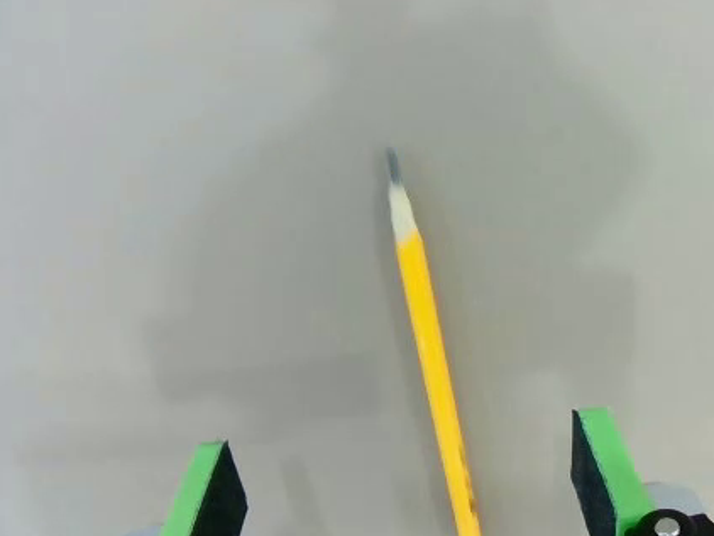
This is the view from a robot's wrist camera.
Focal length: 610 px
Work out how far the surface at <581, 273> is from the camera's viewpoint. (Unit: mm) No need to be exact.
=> 177
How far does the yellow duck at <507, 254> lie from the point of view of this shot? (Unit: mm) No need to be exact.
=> not visible
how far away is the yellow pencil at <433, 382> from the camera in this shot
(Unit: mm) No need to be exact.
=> 184
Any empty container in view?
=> no
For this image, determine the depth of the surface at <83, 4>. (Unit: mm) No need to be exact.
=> 164
